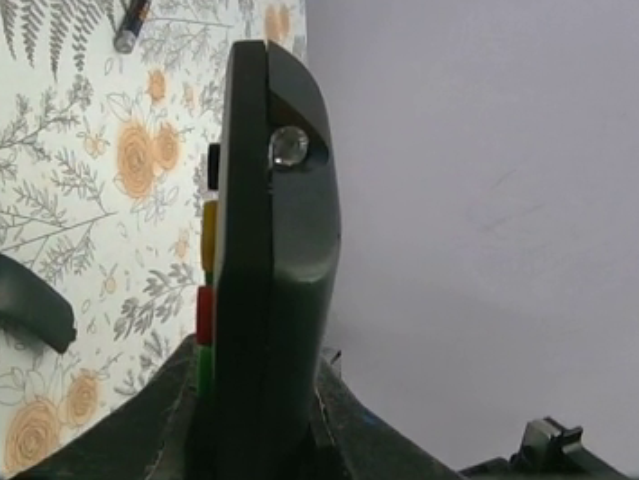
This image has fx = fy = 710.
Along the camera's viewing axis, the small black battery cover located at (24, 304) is 30.0 cm out.
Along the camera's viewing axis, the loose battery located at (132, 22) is 39.7 cm out.
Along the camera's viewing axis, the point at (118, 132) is 39.3 cm out.
